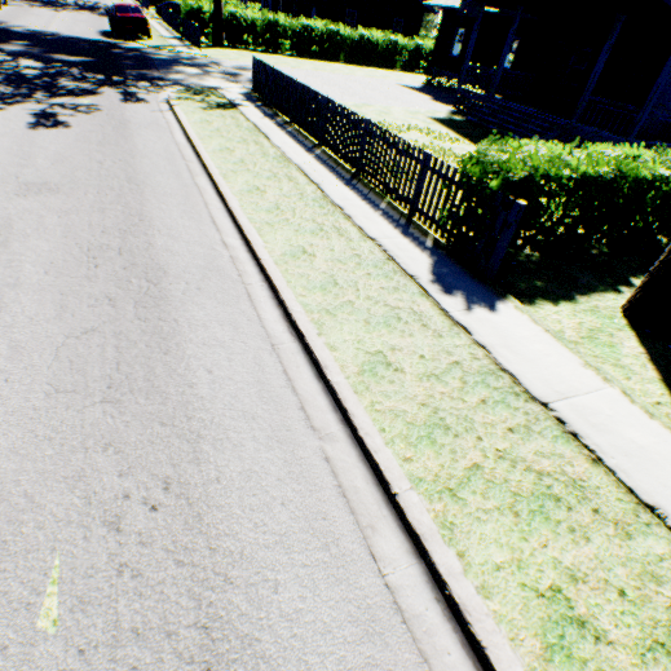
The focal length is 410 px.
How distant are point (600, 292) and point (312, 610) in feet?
22.9

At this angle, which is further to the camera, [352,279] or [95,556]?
[352,279]

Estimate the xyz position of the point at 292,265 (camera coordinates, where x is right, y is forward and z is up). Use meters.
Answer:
(-0.63, 6.07, 1.02)

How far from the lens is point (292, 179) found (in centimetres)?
912

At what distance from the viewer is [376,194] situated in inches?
360

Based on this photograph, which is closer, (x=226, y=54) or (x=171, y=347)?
(x=171, y=347)

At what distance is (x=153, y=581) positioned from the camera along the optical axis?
8.85 ft

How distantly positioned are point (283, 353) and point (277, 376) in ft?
1.28

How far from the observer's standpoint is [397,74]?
33.5m

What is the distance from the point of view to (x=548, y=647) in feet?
8.71

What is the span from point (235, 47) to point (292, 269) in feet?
110

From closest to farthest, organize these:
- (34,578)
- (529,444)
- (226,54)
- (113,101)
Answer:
1. (34,578)
2. (529,444)
3. (113,101)
4. (226,54)

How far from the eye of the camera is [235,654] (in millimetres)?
2463

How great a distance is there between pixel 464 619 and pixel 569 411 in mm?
2637

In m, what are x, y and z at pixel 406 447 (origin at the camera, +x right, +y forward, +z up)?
(0.64, 3.75, -1.02)

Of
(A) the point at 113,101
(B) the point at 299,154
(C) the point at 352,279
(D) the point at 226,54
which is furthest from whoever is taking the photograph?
(D) the point at 226,54

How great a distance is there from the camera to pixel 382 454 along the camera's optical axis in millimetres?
3650

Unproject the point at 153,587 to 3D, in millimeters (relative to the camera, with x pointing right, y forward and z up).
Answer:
(-1186, 2670, -1640)

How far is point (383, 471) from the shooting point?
352 cm

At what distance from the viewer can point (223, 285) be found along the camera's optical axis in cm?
560

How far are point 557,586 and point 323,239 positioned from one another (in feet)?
18.1

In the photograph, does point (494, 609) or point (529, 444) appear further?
point (529, 444)

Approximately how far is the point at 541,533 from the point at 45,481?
3.85 m
